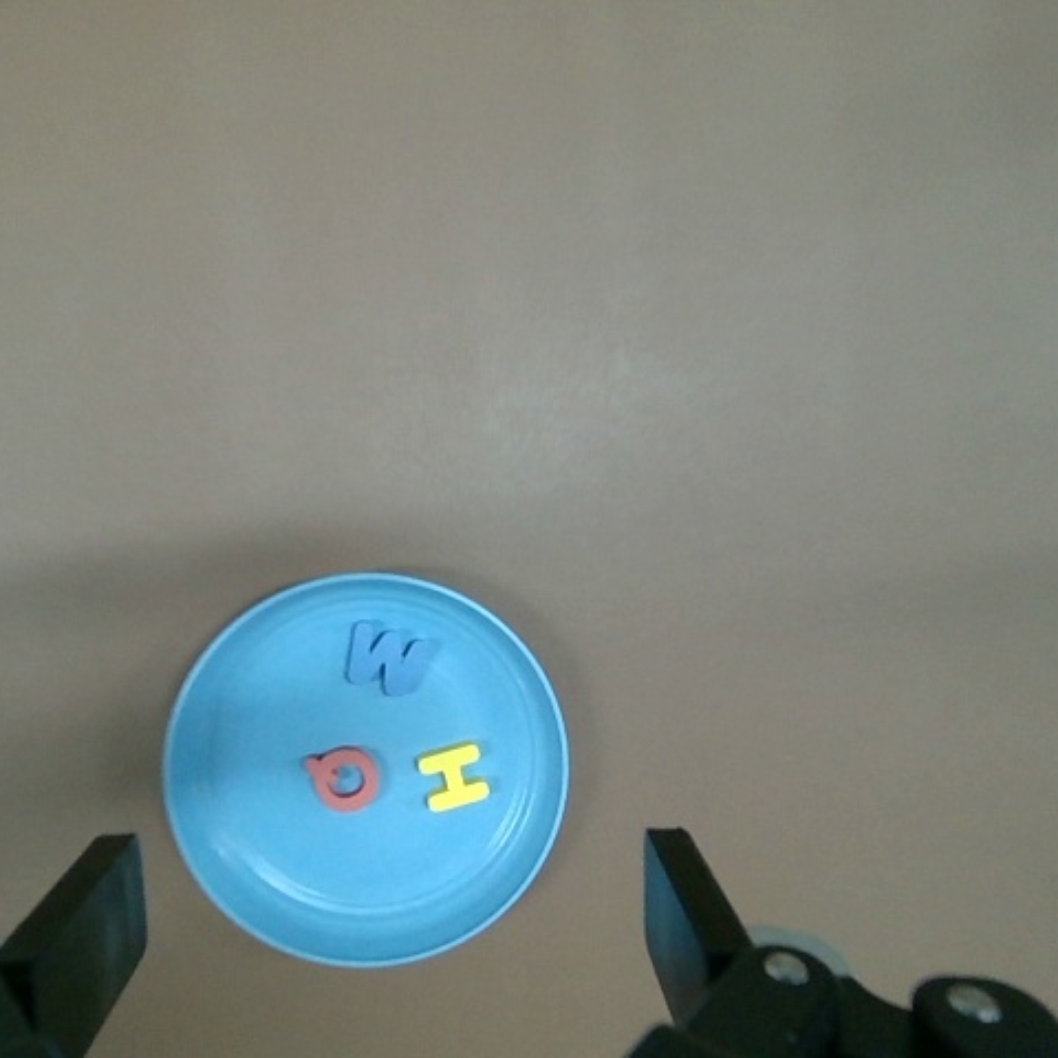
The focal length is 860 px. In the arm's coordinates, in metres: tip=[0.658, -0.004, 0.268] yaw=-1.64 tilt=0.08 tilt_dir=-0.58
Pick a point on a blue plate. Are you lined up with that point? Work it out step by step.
Blue plate: pixel (263, 862)
Spot straight below the gripper: (406, 625)
Error right in the image ≈ -0.075 m
Error up in the image ≈ -0.119 m
Image right, in the arm's axes = (cos(yaw), sin(yaw)) = (cos(-1.64), sin(-1.64)) = (-0.069, -0.998)
Image up, in the arm's axes = (-sin(yaw), cos(yaw)) = (0.998, -0.069)
Move = error right * image right + error up * image up = -0.075 * (-0.069, -0.998) + (-0.119) * (0.998, -0.069) = (-0.114, 0.083) m
Target = tip + move = (0.658, -0.004) + (-0.114, 0.083) = (0.544, 0.079) m
Length of the move = sqrt((-0.114)^2 + 0.083^2) = 0.141 m
Lined up (within 0.02 m)? 0.141 >= 0.02, so no
